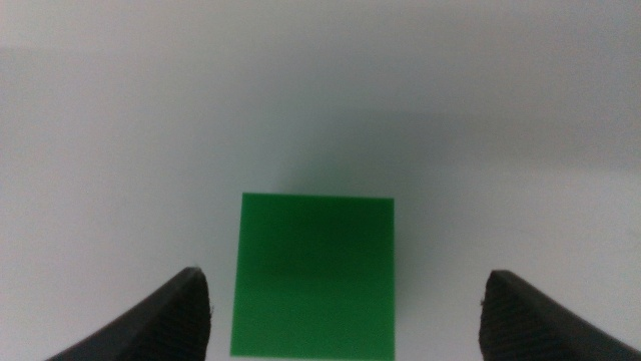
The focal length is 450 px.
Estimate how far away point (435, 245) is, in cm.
18.9
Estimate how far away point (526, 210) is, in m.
0.19
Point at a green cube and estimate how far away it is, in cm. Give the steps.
Pixel: (315, 273)
Opposite edges: (237, 274), (394, 280)
Size in the image = √((394 − 237)² + (280 − 274)²) = 157 px
Physical size ≈ 4.9 cm
Depth = focal length × physical size / size in the image = 450 × 4.9 / 157 = 14.0 cm
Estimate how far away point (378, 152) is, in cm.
19.8
